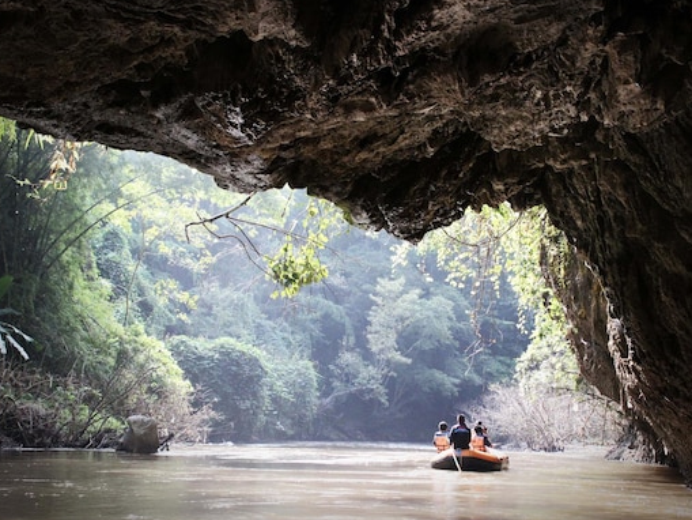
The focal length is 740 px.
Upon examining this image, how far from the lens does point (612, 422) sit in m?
17.4

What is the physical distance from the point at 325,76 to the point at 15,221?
14699 mm

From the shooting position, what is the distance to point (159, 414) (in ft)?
59.2

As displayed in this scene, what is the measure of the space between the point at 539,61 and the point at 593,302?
582 centimetres

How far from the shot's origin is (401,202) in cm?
626

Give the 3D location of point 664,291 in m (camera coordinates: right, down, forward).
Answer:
(2.63, 0.26, 6.03)

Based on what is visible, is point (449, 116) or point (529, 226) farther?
point (529, 226)

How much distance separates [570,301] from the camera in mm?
10052

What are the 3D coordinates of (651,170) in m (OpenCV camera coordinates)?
(2.22, -0.65, 5.29)

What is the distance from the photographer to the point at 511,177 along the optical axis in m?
6.21

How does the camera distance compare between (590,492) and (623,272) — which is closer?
(623,272)

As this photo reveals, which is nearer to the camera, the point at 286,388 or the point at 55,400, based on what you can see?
the point at 55,400

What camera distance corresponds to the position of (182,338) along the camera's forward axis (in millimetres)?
31394

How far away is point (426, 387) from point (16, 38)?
114 ft

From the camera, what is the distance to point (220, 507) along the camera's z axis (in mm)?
6288

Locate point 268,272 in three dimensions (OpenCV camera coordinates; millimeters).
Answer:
(-937, 156, 8923)

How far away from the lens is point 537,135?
5283mm

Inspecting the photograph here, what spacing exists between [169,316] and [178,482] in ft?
80.0

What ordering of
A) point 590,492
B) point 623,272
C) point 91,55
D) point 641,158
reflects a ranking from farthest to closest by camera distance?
1. point 590,492
2. point 623,272
3. point 641,158
4. point 91,55

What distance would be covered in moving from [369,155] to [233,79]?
4.82ft

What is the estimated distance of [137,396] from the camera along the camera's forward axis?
57.4 ft

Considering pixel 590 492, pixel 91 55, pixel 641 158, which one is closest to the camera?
pixel 91 55

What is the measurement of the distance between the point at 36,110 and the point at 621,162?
429 cm
